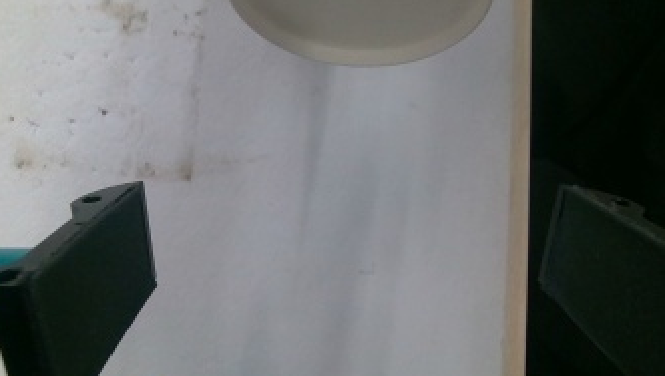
[INFO] more remote of pixel [37, 95] and pixel [541, 93]: pixel [541, 93]
[INFO] pixel [193, 202] distance from viewpoint: 18.2 centimetres
[INFO] depth at pixel [449, 268]: 19.0 centimetres
[INFO] estimated depth of pixel [147, 51]: 18.8 centimetres
[INFO] pixel [137, 69]/pixel [649, 194] closer to camera: pixel [137, 69]
[INFO] Distance (pixel [193, 202], pixel [37, 95]): 8.2 centimetres
